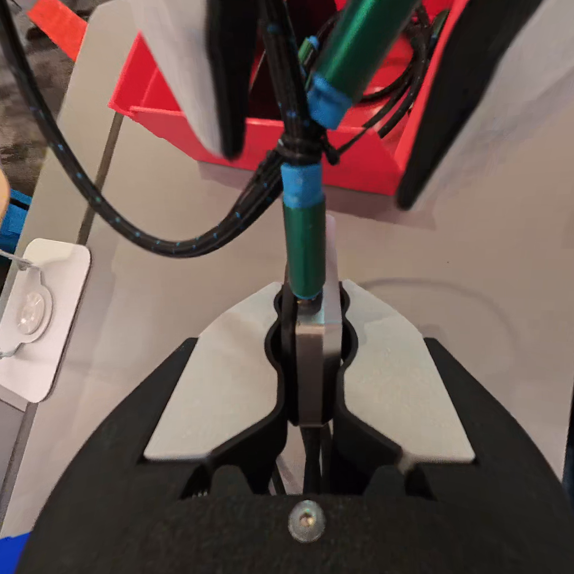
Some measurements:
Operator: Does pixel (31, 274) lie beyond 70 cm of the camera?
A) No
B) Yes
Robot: A
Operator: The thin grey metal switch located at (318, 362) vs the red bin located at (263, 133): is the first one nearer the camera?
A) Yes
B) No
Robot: A
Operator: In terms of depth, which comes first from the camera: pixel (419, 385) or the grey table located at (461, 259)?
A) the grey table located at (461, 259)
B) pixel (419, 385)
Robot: B
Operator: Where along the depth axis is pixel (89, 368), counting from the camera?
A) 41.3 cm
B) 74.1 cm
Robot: A
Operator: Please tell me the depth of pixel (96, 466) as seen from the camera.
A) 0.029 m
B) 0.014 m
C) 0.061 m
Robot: C
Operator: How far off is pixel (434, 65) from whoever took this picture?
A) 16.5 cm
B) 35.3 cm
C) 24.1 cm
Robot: C
